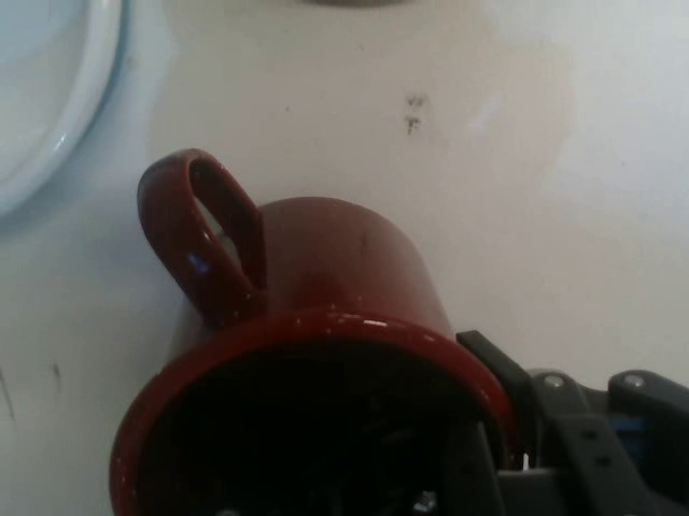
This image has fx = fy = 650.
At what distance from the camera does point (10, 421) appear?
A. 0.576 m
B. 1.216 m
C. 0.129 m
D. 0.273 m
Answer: D.
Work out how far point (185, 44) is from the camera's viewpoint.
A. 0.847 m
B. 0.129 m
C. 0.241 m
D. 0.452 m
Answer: C.
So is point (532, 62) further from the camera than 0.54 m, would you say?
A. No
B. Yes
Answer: A.
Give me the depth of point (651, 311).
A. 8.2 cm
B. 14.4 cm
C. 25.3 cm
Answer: C.
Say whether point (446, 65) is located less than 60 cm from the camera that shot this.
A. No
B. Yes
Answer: B.
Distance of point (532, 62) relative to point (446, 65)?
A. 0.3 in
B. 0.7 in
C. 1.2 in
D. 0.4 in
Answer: C.
